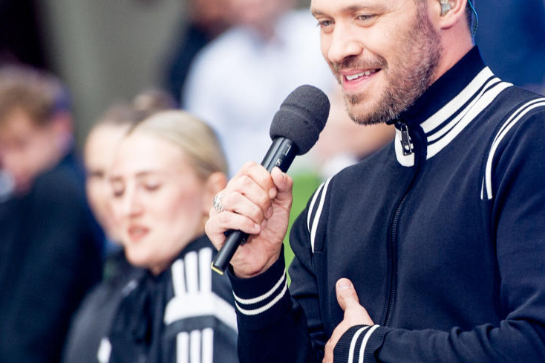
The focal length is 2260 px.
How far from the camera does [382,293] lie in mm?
4149

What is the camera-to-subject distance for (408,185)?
420 centimetres

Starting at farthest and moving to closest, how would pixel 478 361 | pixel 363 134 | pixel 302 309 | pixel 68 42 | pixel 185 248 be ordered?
1. pixel 68 42
2. pixel 363 134
3. pixel 185 248
4. pixel 302 309
5. pixel 478 361

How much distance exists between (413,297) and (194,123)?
2.61 meters

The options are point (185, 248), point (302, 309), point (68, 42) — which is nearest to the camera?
point (302, 309)

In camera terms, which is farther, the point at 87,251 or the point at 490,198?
the point at 87,251

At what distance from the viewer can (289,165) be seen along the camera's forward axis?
171 inches

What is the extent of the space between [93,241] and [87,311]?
1.78 m

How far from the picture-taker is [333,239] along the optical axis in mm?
4418

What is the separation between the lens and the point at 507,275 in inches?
148

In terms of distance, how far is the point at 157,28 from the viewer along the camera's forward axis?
781 inches

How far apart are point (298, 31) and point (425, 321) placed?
880 cm

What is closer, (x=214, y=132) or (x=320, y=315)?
(x=320, y=315)

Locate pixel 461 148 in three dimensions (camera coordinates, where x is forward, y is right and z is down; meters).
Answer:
(4.08, 0.34, -0.06)

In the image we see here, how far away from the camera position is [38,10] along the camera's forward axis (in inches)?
795

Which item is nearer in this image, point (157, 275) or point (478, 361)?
point (478, 361)

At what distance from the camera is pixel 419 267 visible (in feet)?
13.1

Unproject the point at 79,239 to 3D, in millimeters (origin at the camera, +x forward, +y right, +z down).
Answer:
(9001, -768, 229)

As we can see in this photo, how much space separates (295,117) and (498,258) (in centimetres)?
73

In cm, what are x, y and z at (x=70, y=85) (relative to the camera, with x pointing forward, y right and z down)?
(2008, -180, -85)

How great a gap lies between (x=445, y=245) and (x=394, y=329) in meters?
0.17

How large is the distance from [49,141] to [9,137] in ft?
0.58

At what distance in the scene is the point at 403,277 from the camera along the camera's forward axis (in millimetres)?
4047
